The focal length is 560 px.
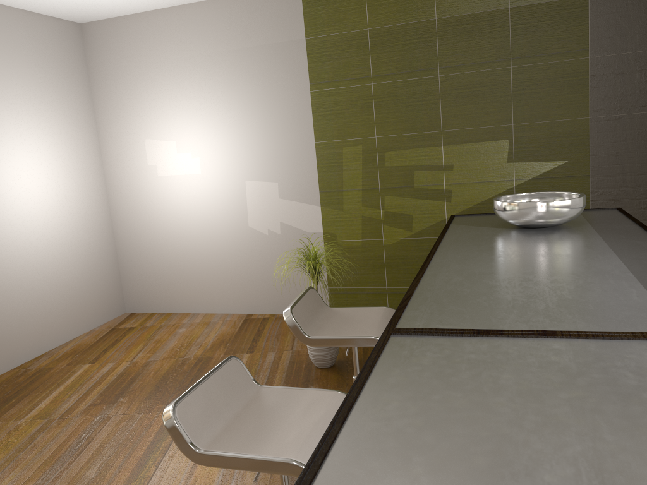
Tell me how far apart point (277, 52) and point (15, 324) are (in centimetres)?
299

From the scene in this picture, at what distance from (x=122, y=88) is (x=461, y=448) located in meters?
5.15

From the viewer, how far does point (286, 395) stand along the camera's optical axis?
1.73m

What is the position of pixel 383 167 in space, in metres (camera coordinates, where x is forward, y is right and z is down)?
(4.53, 0.48, -0.61)

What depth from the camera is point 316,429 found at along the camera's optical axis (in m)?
1.51

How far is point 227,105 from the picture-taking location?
483 cm

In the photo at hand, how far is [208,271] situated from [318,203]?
128cm

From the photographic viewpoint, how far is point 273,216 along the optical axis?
4.91 metres

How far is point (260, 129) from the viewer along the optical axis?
189 inches

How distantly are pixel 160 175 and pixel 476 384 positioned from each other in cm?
475

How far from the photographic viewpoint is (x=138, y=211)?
5322 millimetres

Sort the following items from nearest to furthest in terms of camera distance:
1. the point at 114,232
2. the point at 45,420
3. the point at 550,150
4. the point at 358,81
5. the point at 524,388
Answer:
the point at 524,388, the point at 45,420, the point at 550,150, the point at 358,81, the point at 114,232

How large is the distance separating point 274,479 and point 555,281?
1.78 metres

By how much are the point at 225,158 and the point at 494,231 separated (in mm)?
3368

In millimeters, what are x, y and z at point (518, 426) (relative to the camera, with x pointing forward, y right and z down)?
(693, 241, 228)

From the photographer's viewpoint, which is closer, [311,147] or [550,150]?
[550,150]

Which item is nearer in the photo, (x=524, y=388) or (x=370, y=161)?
(x=524, y=388)

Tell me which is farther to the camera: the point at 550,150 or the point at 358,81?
the point at 358,81

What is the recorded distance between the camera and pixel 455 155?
4345mm

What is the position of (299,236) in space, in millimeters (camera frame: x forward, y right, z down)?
(4870, -206, -52)

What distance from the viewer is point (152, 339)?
4697mm

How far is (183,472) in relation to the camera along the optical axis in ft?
8.83

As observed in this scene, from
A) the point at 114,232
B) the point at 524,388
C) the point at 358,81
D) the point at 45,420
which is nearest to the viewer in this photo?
the point at 524,388
